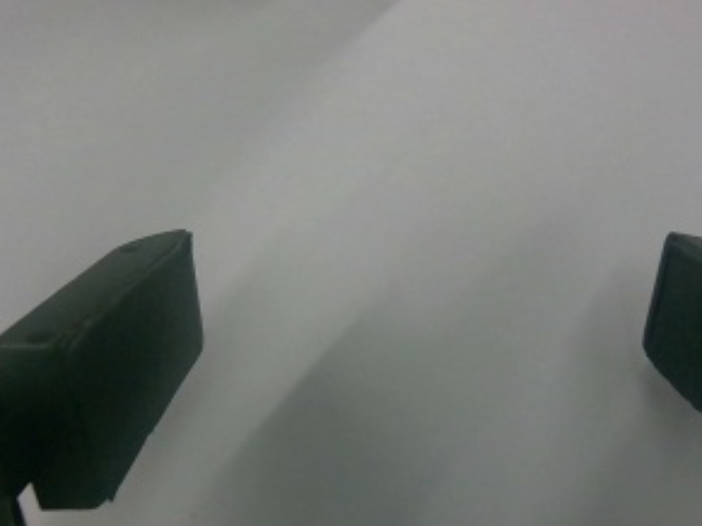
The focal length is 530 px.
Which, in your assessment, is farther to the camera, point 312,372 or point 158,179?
point 158,179

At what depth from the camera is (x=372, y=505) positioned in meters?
0.100

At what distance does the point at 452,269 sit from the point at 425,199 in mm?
21

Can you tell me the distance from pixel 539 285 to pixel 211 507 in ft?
0.273

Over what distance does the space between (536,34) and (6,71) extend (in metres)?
0.197

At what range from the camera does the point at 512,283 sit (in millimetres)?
115

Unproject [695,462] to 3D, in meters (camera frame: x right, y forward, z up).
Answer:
(0.062, 0.089, -0.036)

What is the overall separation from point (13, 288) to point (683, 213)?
173 millimetres

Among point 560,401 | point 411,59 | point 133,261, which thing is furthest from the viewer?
point 411,59

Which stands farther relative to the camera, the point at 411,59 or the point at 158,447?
the point at 411,59

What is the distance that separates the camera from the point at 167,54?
0.191m

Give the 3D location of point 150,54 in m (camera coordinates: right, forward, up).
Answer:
(-0.071, 0.194, 0.075)

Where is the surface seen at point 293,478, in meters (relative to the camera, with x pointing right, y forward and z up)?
(-0.012, 0.106, -0.044)

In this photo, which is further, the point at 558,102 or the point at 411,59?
the point at 411,59

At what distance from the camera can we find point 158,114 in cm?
17.5

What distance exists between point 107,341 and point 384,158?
93mm

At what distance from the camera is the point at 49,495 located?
0.209ft

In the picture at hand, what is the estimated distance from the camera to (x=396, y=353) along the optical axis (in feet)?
0.375

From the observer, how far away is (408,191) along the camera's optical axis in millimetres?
135

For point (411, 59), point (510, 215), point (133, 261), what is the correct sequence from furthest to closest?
point (411, 59)
point (510, 215)
point (133, 261)

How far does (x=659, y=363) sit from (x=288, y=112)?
0.395ft

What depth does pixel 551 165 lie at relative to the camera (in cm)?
12.8

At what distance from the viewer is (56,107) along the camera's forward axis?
7.54 inches
